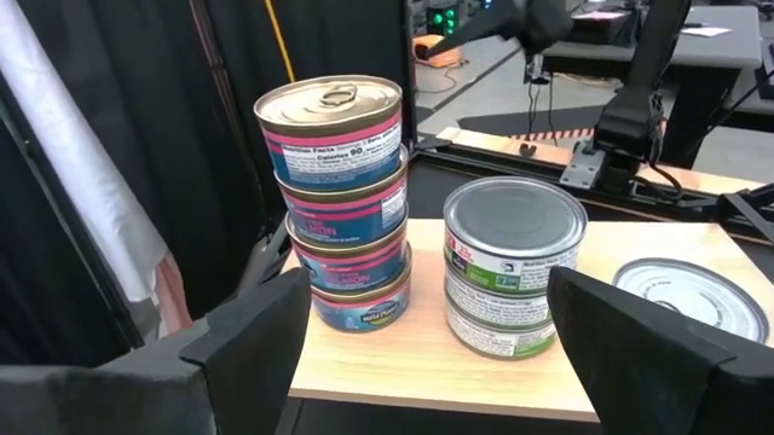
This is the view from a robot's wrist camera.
Taken left-right from the claw, the green-labelled can at pixel (509, 344) is located 6.9 cm to the right.
The lateral move that lines the hand up with the top tin at pixel (514, 216) is 6.9 cm to the right.
